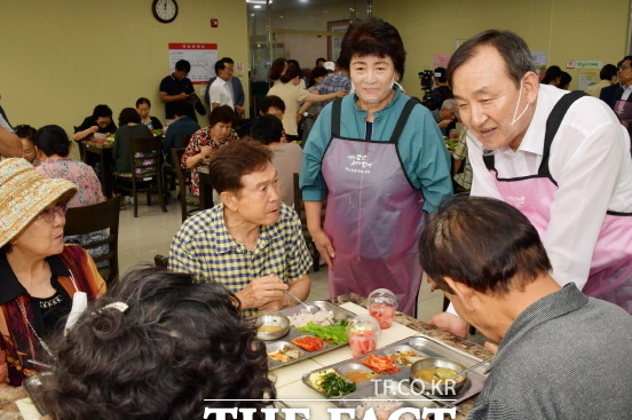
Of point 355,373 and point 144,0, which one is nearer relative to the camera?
point 355,373

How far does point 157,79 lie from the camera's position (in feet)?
29.6

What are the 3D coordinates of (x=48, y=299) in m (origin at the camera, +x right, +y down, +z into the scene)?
(-0.83, 0.28, 1.79)

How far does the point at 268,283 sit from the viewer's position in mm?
2019

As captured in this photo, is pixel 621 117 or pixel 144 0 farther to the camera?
pixel 144 0

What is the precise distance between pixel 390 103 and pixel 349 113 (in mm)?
184

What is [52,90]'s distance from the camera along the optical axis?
26.7 ft

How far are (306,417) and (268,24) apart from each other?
31.8 feet

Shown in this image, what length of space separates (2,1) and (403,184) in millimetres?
7273

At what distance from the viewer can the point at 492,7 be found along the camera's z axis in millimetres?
9978

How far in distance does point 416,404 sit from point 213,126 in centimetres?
454

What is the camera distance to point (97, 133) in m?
7.22

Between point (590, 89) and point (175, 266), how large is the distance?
286 inches

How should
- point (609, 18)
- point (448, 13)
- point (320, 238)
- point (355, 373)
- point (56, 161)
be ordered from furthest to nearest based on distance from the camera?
point (448, 13)
point (609, 18)
point (56, 161)
point (320, 238)
point (355, 373)

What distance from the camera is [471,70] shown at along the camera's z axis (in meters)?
1.63

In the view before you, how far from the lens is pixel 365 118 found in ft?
8.04

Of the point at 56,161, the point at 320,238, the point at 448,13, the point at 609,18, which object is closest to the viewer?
the point at 320,238

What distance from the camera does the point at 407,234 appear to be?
250cm

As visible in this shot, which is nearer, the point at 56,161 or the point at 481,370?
the point at 481,370

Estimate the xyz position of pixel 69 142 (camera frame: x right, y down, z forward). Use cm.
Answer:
(-180, -49, 422)

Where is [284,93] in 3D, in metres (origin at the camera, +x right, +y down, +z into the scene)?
(-0.39, -1.45, 7.16)

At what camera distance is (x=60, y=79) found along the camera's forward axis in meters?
8.19

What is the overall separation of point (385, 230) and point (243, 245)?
0.64 metres
